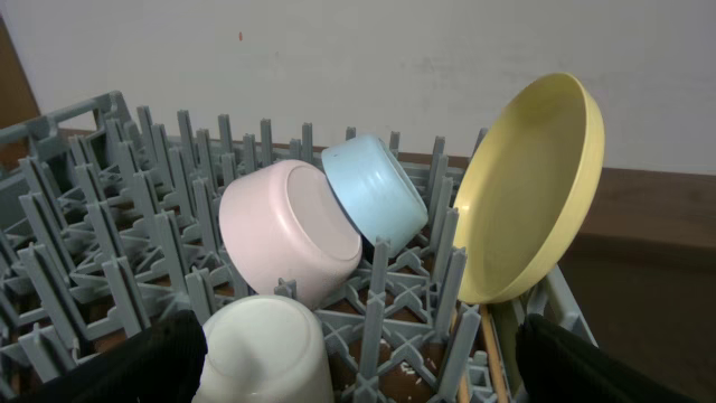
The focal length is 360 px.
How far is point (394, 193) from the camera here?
28.8cm

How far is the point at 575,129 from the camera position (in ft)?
0.767

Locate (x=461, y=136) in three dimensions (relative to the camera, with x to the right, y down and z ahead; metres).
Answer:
(0.167, -0.110, 0.603)

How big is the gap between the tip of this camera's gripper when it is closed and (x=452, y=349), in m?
0.141

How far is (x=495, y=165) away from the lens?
35.1 cm

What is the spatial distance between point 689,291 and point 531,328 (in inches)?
15.67

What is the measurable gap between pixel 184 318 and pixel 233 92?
551 millimetres

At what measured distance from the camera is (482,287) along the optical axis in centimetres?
28.6

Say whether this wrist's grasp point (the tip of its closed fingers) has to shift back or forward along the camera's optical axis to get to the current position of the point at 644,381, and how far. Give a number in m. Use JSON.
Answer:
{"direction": "back", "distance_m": 0.034}

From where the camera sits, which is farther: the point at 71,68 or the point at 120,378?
the point at 71,68

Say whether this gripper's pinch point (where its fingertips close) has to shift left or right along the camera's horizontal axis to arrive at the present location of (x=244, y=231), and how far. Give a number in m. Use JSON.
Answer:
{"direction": "left", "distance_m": 0.075}

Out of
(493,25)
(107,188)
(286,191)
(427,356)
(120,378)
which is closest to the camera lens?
(120,378)

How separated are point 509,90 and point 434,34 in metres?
0.147

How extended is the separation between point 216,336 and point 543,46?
57.4 cm

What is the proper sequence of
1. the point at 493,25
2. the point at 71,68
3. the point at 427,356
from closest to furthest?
the point at 427,356
the point at 493,25
the point at 71,68

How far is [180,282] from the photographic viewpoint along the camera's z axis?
0.952ft

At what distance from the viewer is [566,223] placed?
7.83 inches

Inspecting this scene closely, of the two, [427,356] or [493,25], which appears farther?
[493,25]

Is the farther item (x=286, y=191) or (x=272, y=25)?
(x=272, y=25)

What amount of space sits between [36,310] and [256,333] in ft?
0.768

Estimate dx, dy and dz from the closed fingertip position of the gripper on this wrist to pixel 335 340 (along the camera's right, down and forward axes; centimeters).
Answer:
(-1.8, 6.6, 16.7)

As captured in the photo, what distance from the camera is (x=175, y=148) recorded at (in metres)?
0.353

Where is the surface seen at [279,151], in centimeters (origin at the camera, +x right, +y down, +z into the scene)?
(-11.4, -7.0, 50.6)

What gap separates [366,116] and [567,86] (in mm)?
375

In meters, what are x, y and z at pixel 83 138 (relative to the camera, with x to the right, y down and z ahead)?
(-0.285, -0.066, 0.370)

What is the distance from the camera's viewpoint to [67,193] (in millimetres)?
408

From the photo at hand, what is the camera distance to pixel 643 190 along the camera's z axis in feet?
1.807
